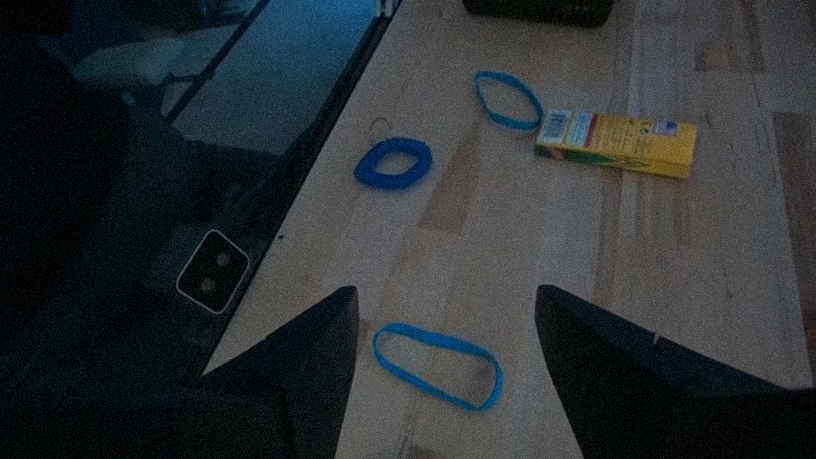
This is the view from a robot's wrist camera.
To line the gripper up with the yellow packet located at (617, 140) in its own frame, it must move 1.5 cm up.
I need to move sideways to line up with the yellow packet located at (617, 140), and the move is 12.1 cm to the right.
